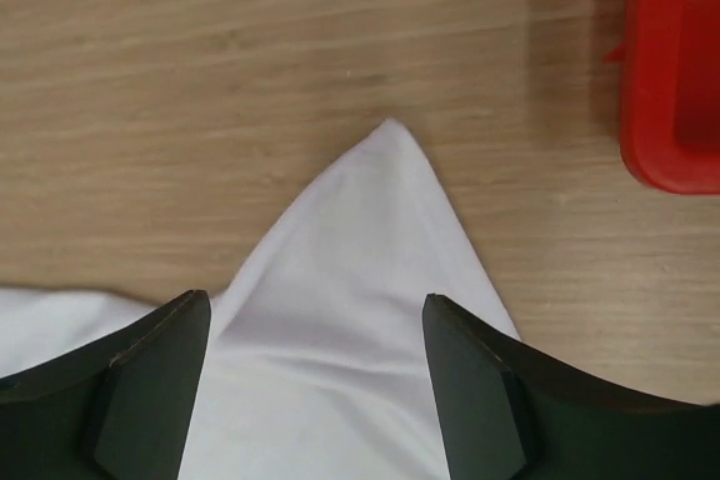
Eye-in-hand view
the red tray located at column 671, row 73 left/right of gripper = right
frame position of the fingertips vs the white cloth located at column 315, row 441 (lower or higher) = higher
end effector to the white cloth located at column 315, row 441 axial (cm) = 2.2
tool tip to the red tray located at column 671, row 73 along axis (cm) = 7.5
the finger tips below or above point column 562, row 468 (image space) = above
